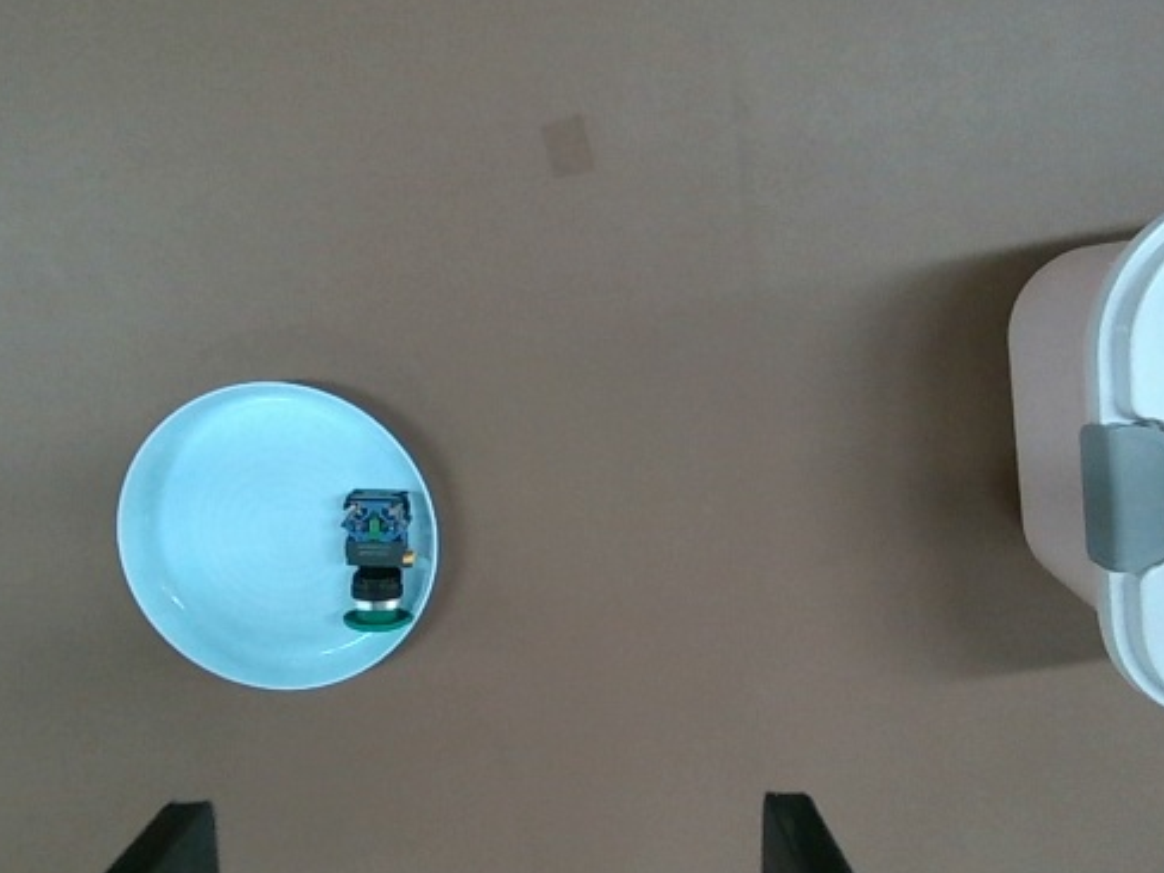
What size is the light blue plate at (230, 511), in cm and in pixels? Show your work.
True size ≈ 18.6 cm
Edges: (118, 535), (437, 535)
Size in the image = 437 - 118 = 319 px
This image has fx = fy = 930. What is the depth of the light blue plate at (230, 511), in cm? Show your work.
Depth = focal length · true size / size in the image = 930 · 18.6 / 319 = 54.2 cm
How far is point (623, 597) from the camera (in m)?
0.557
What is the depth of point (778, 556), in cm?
55.1
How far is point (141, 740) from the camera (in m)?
0.577
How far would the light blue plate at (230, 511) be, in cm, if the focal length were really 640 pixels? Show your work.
Depth = focal length · true size / size in the image = 640 · 18.6 / 319 = 37.3 cm
